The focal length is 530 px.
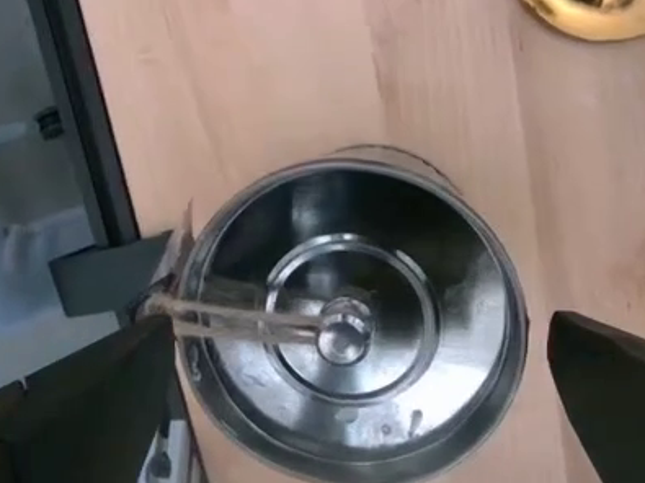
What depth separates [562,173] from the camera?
183 millimetres

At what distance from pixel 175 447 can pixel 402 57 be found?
0.183m

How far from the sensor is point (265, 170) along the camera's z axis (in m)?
0.199

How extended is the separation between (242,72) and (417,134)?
0.067 metres

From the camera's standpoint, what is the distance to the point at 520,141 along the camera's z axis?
7.20 inches

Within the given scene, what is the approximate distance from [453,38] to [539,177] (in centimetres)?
5.6

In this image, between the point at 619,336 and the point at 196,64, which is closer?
the point at 619,336

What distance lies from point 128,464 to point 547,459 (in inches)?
6.99

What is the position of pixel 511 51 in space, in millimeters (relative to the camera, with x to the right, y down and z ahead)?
(63, -63, 177)

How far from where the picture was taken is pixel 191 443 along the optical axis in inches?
9.08

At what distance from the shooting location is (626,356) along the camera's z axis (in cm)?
8.4

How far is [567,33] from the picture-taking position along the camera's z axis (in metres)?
0.173

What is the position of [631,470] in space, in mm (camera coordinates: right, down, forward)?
(49, 36, 84)

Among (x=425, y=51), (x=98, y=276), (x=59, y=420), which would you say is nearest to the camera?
(x=59, y=420)

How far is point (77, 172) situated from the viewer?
0.209 m

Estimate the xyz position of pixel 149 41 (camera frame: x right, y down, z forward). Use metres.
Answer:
(-0.064, -0.074, 0.195)

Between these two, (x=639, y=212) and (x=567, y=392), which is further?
(x=639, y=212)

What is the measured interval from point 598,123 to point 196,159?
0.468 ft

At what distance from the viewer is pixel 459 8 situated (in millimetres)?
177

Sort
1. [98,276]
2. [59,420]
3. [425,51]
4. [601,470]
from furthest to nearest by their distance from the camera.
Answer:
[98,276]
[425,51]
[601,470]
[59,420]

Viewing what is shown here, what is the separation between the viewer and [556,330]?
0.106 m

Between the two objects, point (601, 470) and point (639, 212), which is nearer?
point (601, 470)

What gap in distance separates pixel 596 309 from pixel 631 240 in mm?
27
